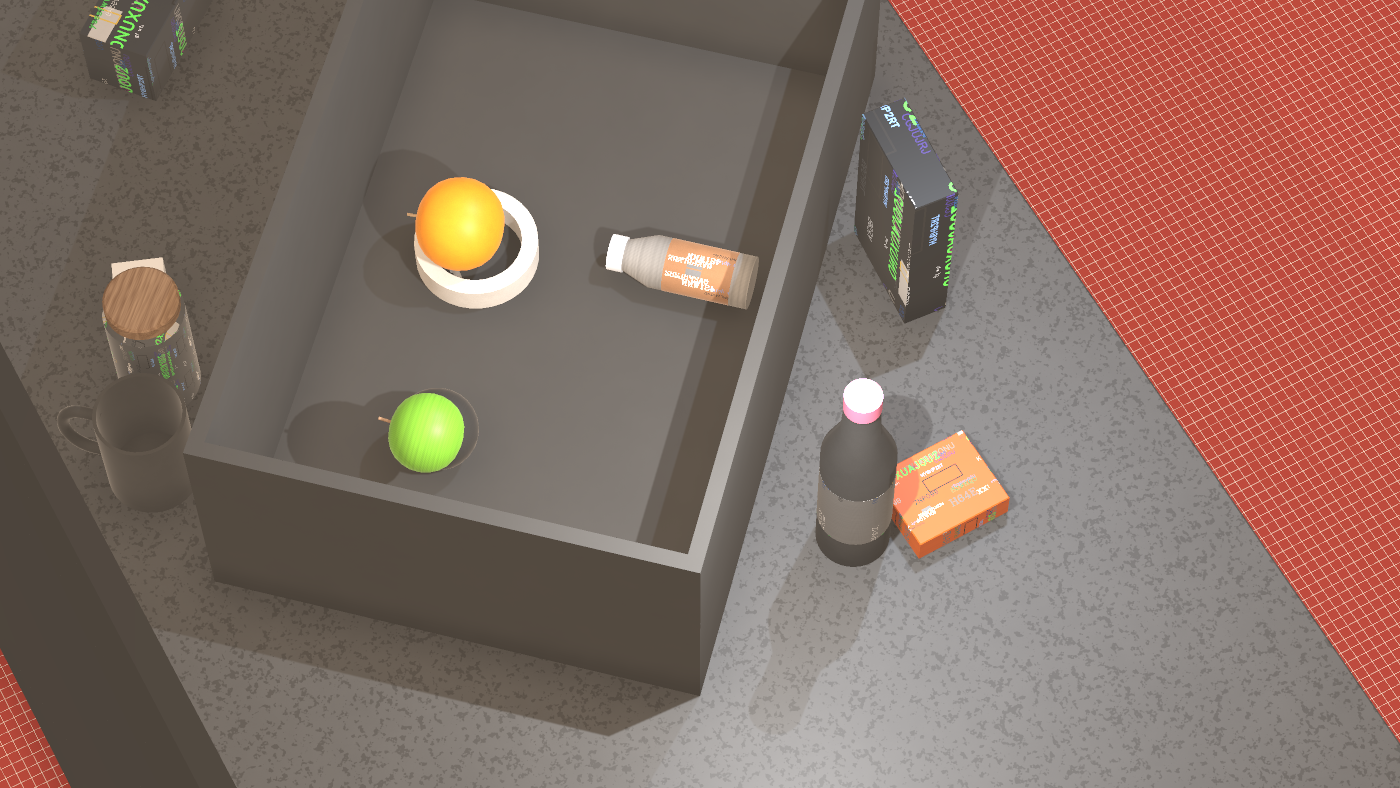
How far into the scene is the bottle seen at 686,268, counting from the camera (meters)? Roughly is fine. 3.2 meters.
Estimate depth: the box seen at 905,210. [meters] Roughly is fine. 3.1 meters.
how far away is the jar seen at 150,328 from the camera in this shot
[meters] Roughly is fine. 3.1 meters.
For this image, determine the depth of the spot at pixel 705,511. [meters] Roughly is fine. 2.9 meters.
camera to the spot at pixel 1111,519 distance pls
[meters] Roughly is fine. 3.1 meters.
